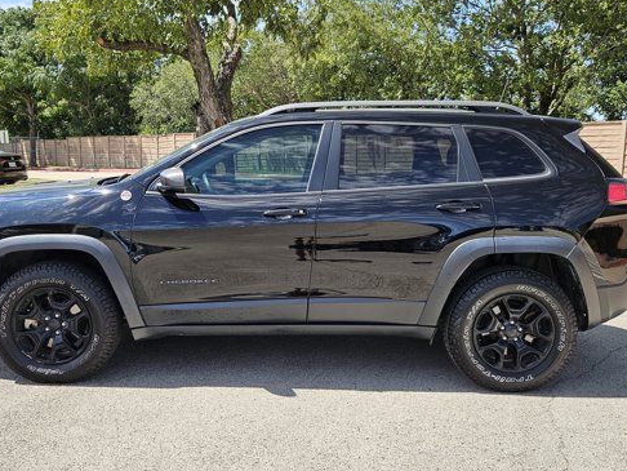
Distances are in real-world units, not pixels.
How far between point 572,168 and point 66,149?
39.4 metres

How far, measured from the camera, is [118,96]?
133ft

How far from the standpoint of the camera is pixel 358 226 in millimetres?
3788

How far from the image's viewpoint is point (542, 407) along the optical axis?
3703 mm

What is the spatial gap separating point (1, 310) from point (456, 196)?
9.88 feet

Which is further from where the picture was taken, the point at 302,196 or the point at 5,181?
the point at 5,181

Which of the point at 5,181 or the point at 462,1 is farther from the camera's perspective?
the point at 462,1

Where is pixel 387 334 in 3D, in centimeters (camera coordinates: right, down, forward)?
(49, 66, 397)

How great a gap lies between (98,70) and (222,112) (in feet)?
12.9

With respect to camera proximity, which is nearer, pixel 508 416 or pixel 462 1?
pixel 508 416

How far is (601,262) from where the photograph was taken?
393 cm

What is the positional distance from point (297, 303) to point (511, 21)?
20.6 meters

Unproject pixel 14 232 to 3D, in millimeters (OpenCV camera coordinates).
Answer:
(-1936, -17, 3810)

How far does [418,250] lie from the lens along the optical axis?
3.80m

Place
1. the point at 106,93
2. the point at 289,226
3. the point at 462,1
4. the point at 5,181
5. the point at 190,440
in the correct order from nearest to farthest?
the point at 190,440
the point at 289,226
the point at 5,181
the point at 462,1
the point at 106,93

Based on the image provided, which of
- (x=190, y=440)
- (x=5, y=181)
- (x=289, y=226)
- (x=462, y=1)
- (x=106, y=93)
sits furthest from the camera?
(x=106, y=93)

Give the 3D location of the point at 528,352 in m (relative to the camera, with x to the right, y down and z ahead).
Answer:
(1.39, 0.76, 3.90)

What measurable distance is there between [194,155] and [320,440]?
1.95m

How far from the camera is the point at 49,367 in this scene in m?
3.84

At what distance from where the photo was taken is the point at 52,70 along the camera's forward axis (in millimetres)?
36239

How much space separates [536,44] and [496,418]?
20872 millimetres

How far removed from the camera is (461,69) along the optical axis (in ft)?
73.2

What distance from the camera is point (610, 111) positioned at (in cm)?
2265
